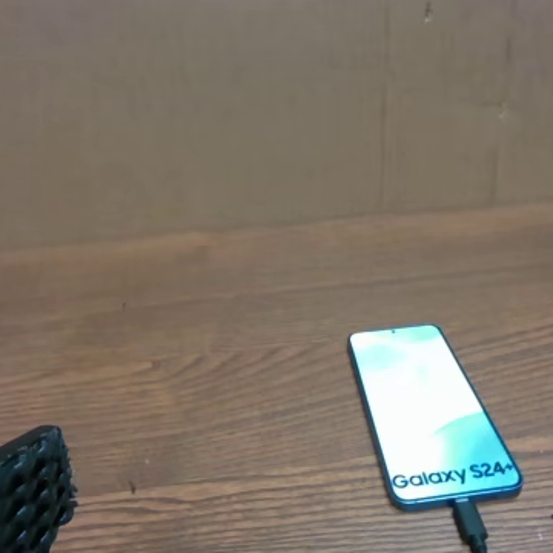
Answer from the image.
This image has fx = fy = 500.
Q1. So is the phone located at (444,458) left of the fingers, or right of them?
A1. Right

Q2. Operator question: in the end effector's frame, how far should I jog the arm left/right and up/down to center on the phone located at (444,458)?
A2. Right: 7.9 cm; down: 15.2 cm

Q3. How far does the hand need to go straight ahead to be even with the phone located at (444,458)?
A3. 14.5 cm

